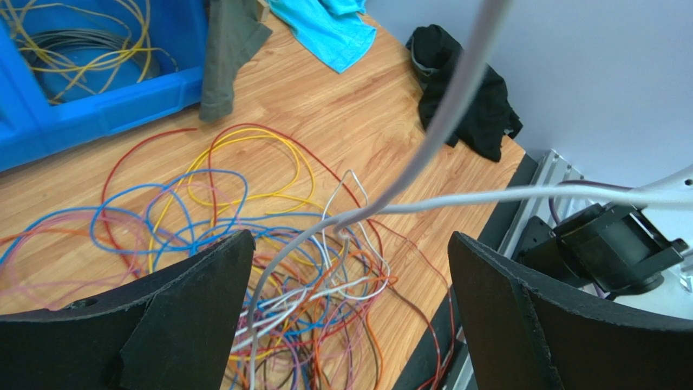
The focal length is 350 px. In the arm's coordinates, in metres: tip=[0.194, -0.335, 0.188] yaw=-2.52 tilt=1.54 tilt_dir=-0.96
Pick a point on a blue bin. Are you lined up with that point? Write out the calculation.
Blue bin: pixel (44, 128)
Spot straight below the gripper: (269, 344)
Offset right in the picture: about -0.189 m
Offset up in the picture: about 0.111 m
Picture right, in the arm's axes = (cos(yaw), sin(yaw)) = (cos(-2.52), sin(-2.52)) = (-0.813, -0.582)
Picture up, in the arm's axes = (-sin(yaw), cos(yaw)) = (0.582, -0.813)
Move = offset right * picture right + offset up * picture up = -0.189 * (-0.813, -0.582) + 0.111 * (0.582, -0.813) = (0.218, 0.020) m
Goal = tip + move = (0.194, -0.335) + (0.218, 0.020) = (0.412, -0.315) m
Length of the move = sqrt(0.218^2 + 0.020^2) = 0.219 m
Lined up (within 0.02 m)? 0.219 >= 0.02, so no
